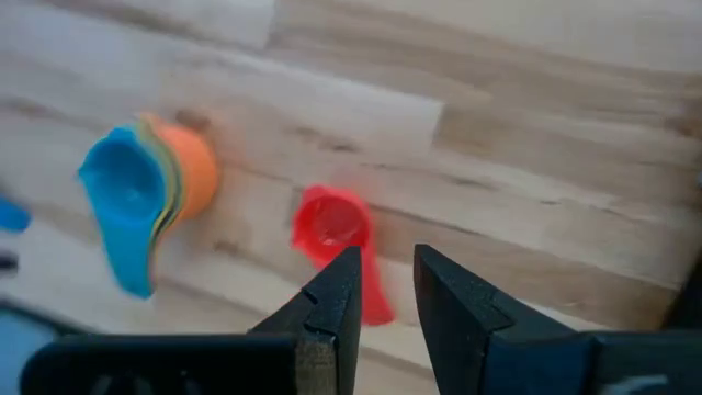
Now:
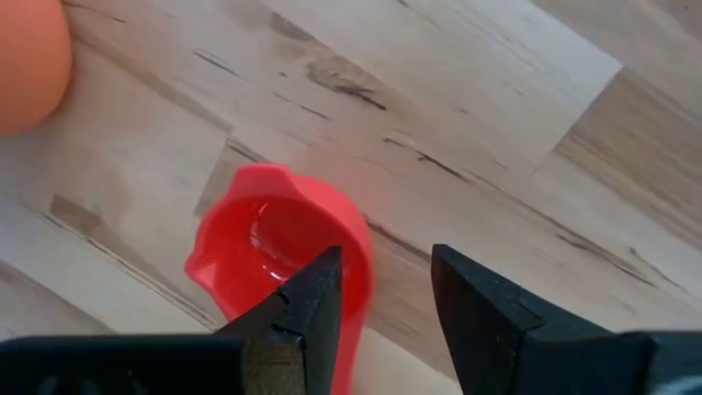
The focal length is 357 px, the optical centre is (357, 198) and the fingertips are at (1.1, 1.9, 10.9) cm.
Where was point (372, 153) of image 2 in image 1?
[357, 171]
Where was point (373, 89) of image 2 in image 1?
[348, 145]
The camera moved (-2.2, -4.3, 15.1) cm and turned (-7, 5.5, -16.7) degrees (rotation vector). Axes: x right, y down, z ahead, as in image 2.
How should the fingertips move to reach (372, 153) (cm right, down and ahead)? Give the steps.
Same point in image 1: (357, 171)
Lens distortion: small
Without the rotation = (357, 171) rotated by (7, -5.5, 16.7) degrees = (337, 123)
Parallax in x = 337 − 372 = -35 px
Pixels from centre = 337 − 357 = -20 px
Depth = (focal length × move right − pixels from centre × move ahead) / parallax = (357 × (-2.2) − (-20) × 15.1) / (-35) = (-785.4 − (-302)) / (-35) = -483.4 / (-35) = 13.8 cm
Right of the camera = (x − centre x) × depth / focal length = (372 − 357) × 13.8 / 357 = 0.6 cm
Down from the camera = (y − centre y) × depth / focal length = (153 − 198) × 13.8 / 357 = -1.7 cm
From the fingertips = (right, down, depth) − fingertips = (0.6, -1.7, 13.8) − (1.1, 1.9, 10.9) = (-0.5, -3.6, 2.9) cm
Is that point where the fingertips would close? no
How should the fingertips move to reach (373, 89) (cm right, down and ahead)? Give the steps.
Same point in image 1: (348, 145)
Lens distortion: small
Without the rotation = (348, 145) rotated by (7, -5.5, 16.7) degrees = (336, 94)
Parallax in x = 336 − 373 = -37 px
Pixels from centre = 336 − 357 = -21 px
Depth = (focal length × move right − pixels from centre × move ahead) / parallax = (357 × (-2.2) − (-21) × 15.1) / (-37) = (-785.4 − (-317.1)) / (-37) = -468.3 / (-37) = 12.7 cm
Right of the camera = (x − centre x) × depth / focal length = (373 − 357) × 12.7 / 357 = 0.6 cm
Down from the camera = (y − centre y) × depth / focal length = (89 − 198) × 12.7 / 357 = -3.9 cm
From the fingertips = (right, down, depth) − fingertips = (0.6, -3.9, 12.7) − (1.1, 1.9, 10.9) = (-0.5, -5.8, 1.8) cm
Is that point where the fingertips would close? no
